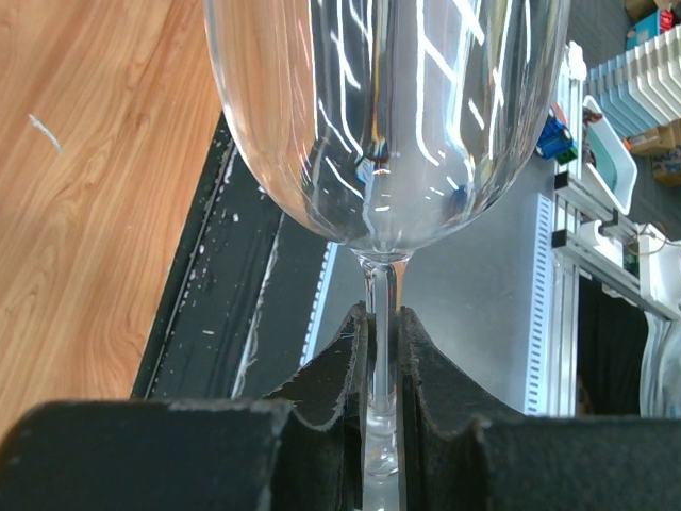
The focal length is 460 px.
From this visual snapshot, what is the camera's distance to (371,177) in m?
0.079

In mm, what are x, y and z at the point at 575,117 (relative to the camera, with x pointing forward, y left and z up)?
(825, -442, 261)

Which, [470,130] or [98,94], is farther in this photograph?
[98,94]

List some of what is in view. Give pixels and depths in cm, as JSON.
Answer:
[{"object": "bowl", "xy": [386, 106], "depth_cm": 7.2}]

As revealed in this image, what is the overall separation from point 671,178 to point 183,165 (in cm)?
362.7

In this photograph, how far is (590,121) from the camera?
1757 mm

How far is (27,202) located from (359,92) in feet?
1.169

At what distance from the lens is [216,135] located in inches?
17.22

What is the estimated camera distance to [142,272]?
1.248 ft

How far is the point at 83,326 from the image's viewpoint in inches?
13.88

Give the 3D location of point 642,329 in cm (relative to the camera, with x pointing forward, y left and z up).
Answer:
(91.9, -64.7, -15.9)

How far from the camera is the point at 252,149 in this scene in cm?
9.2

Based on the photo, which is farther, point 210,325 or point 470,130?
point 210,325

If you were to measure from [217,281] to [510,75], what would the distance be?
0.367 m

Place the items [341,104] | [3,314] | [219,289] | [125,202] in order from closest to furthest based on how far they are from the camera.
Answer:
[341,104], [3,314], [125,202], [219,289]

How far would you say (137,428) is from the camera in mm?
34

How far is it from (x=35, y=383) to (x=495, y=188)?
35.5 centimetres

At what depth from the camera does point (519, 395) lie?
60.2cm
